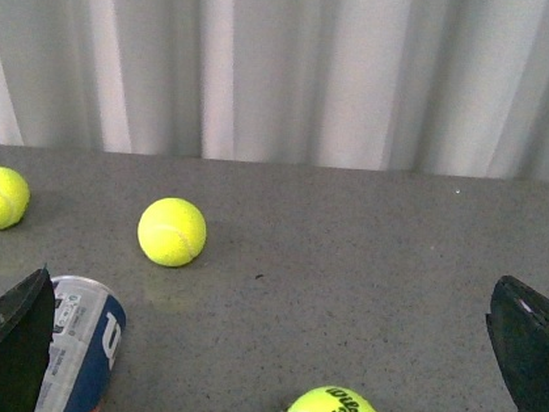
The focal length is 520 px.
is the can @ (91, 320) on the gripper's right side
no

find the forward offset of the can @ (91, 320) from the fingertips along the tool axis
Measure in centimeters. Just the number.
19.6

